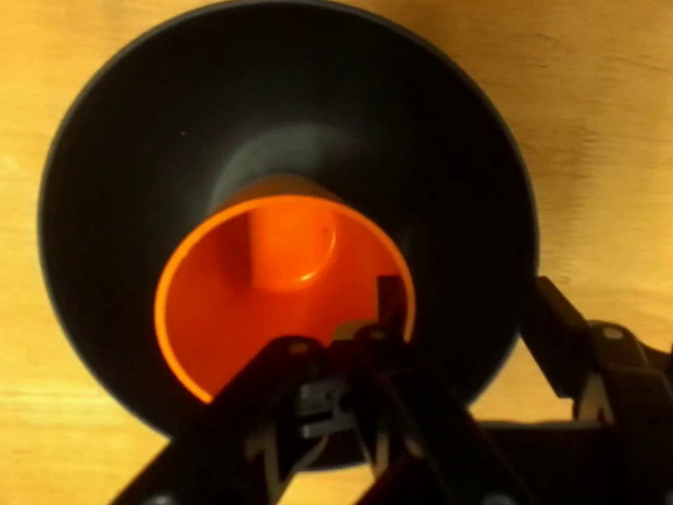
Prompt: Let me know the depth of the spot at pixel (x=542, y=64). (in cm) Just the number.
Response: 21.6

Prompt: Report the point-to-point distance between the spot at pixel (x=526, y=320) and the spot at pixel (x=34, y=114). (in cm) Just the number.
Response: 22.7

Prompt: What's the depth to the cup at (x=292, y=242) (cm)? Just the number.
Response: 23.7

